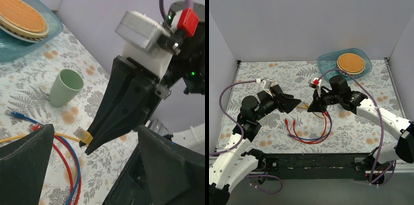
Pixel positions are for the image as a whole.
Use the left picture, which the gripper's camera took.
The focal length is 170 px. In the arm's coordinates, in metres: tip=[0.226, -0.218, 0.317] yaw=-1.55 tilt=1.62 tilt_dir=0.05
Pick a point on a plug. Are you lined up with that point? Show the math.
Plug: at (80, 133)
Going straight down, the gripper lands at: (8, 204)
Offset right in the picture ≈ 0.015 m
Offset up in the picture ≈ 0.032 m
Picture right, in the arm's axes = (cos(yaw), sin(yaw)) = (cos(-1.55), sin(-1.55)) = (0.021, -1.000)
Picture up, in the arm's axes = (-sin(yaw), cos(yaw)) = (1.000, 0.021)
Move = offset right × picture right + offset up × picture up = 0.015 × (0.021, -1.000) + 0.032 × (1.000, 0.021) = (0.032, -0.014) m
Target = tip + move = (0.226, -0.218) + (0.032, -0.014) = (0.258, -0.232) m
Length of the move = √(0.032² + (-0.014)²) = 0.035 m
Lined up (within 0.02 m)? 0.035 ≥ 0.02, so no
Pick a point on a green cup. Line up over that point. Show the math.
Green cup: at (64, 87)
Going straight down, the gripper lands at: (8, 204)
Offset right in the picture ≈ 0.029 m
Offset up in the picture ≈ 0.258 m
Picture right, in the arm's axes = (cos(yaw), sin(yaw)) = (cos(-1.55), sin(-1.55)) = (0.021, -1.000)
Picture up, in the arm's axes = (-sin(yaw), cos(yaw)) = (1.000, 0.021)
Move = offset right × picture right + offset up × picture up = 0.029 × (0.021, -1.000) + 0.258 × (1.000, 0.021) = (0.259, -0.024) m
Target = tip + move = (0.226, -0.218) + (0.259, -0.024) = (0.485, -0.242) m
Length of the move = √(0.259² + (-0.024)²) = 0.260 m
Lined up before moving (within 0.02 m)? 0.260 ≥ 0.02, so no
